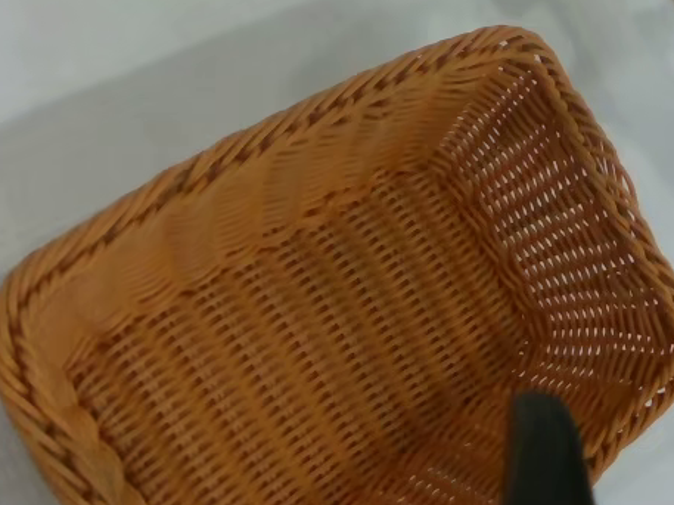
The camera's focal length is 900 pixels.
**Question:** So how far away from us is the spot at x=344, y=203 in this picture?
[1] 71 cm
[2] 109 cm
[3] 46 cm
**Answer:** 3

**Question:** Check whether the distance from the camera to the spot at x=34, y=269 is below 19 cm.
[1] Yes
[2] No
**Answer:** 2

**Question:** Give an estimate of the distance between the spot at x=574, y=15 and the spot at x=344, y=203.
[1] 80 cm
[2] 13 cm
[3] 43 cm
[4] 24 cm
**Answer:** 4

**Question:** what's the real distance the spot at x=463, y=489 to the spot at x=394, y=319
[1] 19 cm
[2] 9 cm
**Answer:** 2

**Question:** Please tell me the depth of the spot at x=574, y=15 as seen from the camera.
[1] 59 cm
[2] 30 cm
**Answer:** 1

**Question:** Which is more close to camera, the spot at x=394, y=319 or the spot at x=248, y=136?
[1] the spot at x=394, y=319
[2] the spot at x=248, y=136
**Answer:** 2

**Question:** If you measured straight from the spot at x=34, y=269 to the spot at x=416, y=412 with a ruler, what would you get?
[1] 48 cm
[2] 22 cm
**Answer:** 2

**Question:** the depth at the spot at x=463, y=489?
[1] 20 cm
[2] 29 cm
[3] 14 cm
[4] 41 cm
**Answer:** 4

